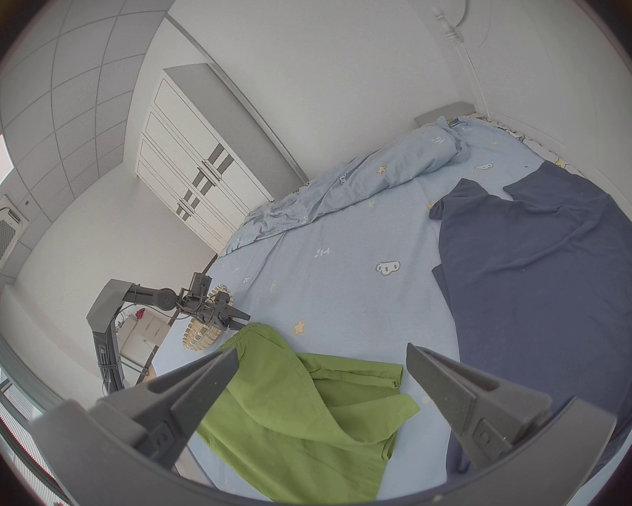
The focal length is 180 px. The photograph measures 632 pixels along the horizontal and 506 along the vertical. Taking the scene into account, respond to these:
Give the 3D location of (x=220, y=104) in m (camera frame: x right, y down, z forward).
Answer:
(-0.805, -1.263, 1.183)

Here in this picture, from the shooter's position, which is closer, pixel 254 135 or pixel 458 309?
pixel 458 309

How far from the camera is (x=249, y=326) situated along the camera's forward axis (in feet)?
1.489

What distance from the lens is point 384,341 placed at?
0.266 meters

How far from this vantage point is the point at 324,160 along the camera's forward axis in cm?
160.9

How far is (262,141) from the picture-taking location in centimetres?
150.3

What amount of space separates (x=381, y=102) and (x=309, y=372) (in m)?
1.648

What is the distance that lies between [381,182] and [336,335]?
0.507 metres

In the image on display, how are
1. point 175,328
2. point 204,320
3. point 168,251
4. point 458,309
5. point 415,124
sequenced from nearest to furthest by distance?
point 458,309
point 204,320
point 175,328
point 415,124
point 168,251

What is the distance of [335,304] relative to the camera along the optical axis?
0.384 m

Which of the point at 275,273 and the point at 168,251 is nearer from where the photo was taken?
the point at 275,273

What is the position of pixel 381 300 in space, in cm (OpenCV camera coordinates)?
(12.3, 8.8, 32.2)

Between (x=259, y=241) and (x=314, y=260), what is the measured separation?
574 millimetres

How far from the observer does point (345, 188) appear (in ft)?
2.247

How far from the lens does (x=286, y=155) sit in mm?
1664

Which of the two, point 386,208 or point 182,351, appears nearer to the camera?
point 386,208

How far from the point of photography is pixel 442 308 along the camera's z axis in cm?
24.3

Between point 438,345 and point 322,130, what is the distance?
1.693 m

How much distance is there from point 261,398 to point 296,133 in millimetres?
1822

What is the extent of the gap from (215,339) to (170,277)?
2.686 m

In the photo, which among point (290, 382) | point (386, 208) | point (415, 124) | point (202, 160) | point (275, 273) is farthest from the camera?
point (202, 160)

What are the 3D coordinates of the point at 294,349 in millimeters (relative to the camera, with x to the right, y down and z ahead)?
(-45, 204, 355)

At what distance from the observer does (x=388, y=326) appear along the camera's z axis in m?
0.279
